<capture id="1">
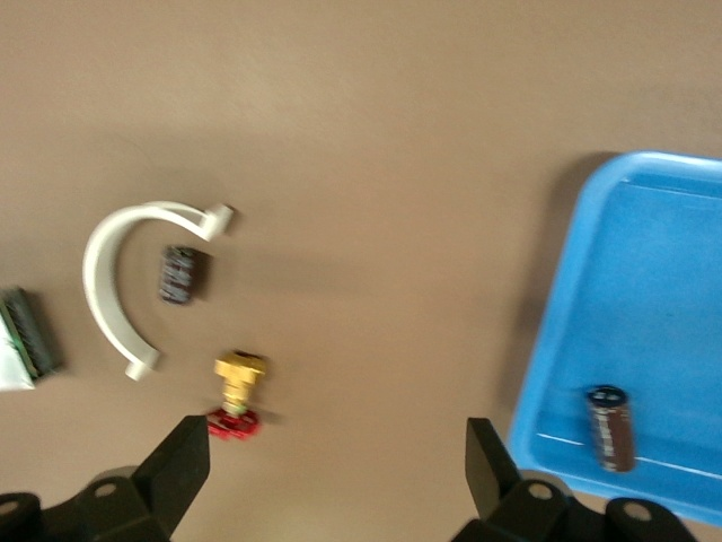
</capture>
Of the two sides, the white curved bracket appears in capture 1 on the left.
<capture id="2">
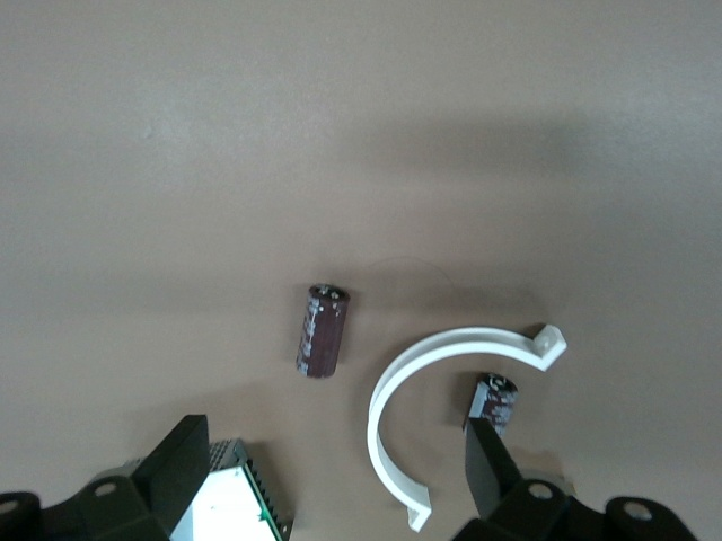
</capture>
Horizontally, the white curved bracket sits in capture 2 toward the right.
